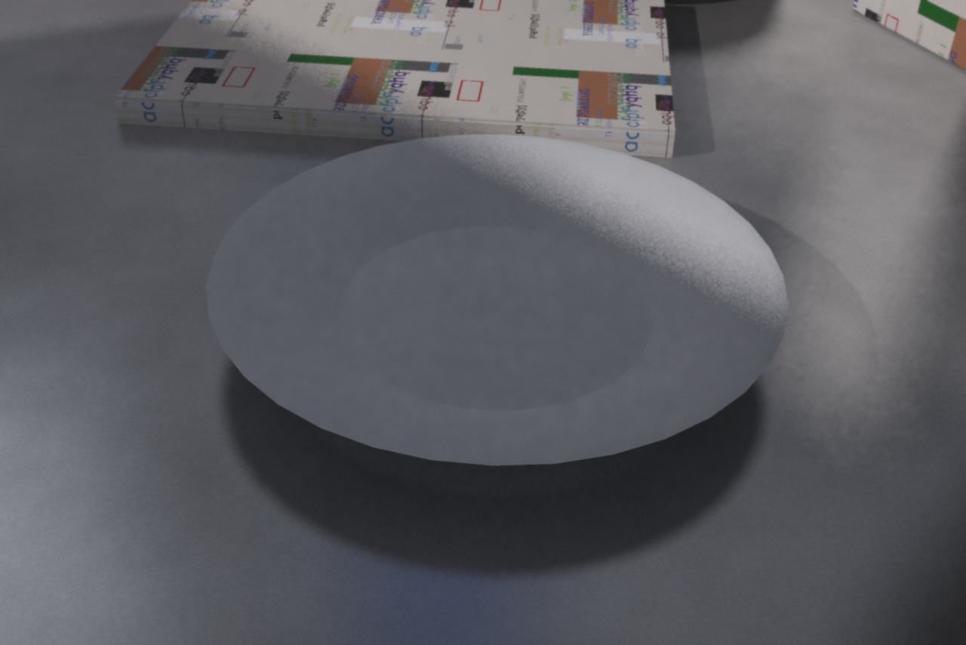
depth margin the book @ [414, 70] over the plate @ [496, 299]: 10 centimetres
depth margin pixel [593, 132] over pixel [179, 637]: 16 centimetres
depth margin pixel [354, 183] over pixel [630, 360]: 5 centimetres
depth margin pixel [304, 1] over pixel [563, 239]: 13 centimetres
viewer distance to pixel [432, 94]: 40 centimetres
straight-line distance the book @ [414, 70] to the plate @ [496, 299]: 13 centimetres
